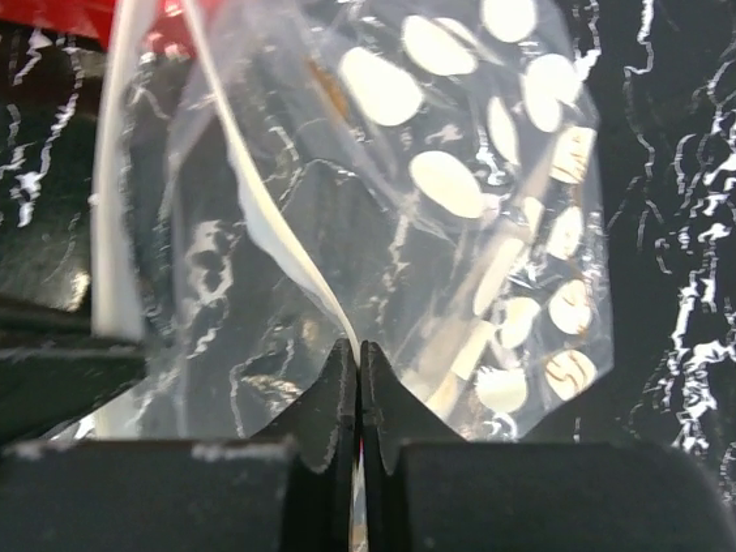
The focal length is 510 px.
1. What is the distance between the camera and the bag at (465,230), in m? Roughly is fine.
Approximately 0.29 m
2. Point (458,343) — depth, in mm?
Approximately 287 mm
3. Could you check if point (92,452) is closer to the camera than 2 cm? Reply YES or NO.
NO
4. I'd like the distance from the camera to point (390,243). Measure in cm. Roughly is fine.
Approximately 28 cm
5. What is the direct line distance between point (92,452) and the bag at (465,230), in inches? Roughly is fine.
Approximately 11 in
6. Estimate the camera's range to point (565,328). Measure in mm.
Approximately 303 mm
